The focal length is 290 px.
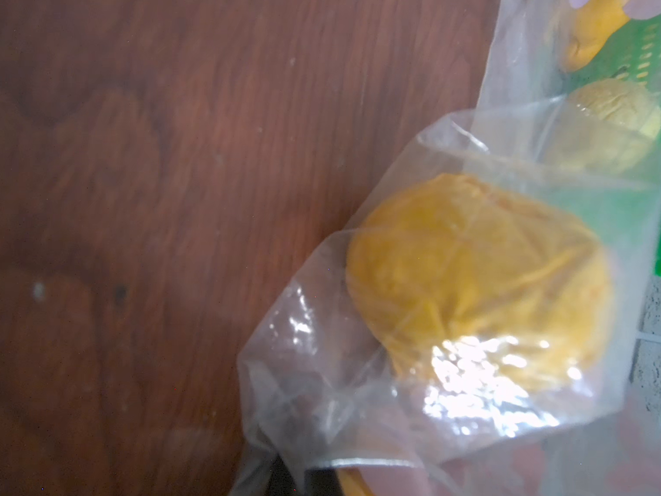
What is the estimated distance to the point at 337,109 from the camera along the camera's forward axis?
3.63 inches

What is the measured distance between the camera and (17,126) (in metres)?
0.043

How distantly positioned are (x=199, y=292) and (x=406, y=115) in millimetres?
99

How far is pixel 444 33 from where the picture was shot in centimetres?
13.4

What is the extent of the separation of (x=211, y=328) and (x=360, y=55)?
0.090 m

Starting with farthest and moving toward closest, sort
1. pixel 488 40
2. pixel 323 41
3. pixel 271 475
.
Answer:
pixel 488 40, pixel 323 41, pixel 271 475

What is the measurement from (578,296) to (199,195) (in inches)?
3.47

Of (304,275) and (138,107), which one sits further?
(304,275)

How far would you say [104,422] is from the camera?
54 mm

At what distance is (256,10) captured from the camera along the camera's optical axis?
0.070 m

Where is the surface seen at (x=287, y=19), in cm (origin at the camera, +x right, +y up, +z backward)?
(-1.1, 5.5, -7.7)

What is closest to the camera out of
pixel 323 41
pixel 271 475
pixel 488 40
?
pixel 271 475

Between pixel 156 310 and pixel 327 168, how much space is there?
0.060 metres

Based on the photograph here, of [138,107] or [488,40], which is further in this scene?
[488,40]

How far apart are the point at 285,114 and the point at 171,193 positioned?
36mm

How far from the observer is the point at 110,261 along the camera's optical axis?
53 mm

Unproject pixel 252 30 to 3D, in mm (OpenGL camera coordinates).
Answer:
(-19, 48, -70)

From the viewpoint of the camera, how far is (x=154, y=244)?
2.29 inches

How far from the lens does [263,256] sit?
0.256 feet

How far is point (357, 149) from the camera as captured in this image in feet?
0.331

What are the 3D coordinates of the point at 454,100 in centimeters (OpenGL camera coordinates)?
(5.7, 6.5, -14.6)

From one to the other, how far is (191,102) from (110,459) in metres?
0.072
